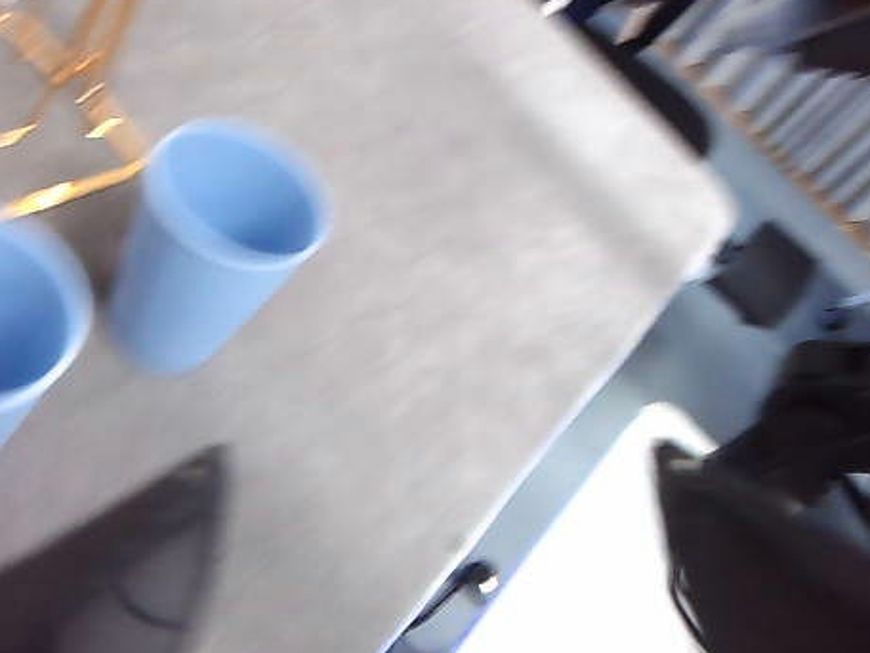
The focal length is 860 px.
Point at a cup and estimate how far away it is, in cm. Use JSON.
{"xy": [231, 212], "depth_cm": 42.8}
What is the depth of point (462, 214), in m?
0.659
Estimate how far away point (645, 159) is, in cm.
89.3
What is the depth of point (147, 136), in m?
0.532
